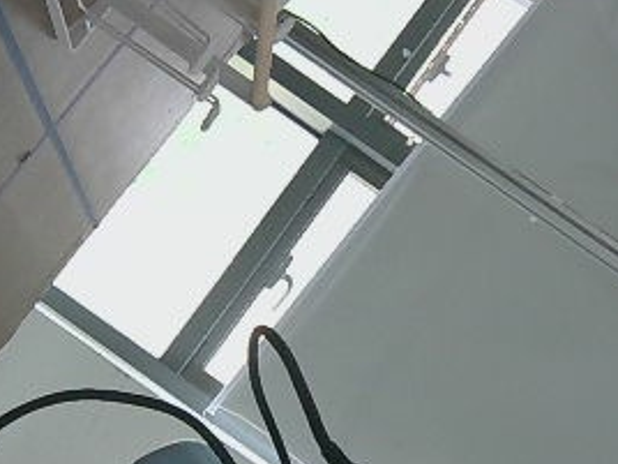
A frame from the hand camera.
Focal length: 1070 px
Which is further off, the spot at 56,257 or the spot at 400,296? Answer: the spot at 400,296
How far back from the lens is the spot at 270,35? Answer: 0.81 m
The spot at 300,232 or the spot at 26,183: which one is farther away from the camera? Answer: the spot at 300,232
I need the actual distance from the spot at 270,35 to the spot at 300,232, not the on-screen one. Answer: 2.12 m
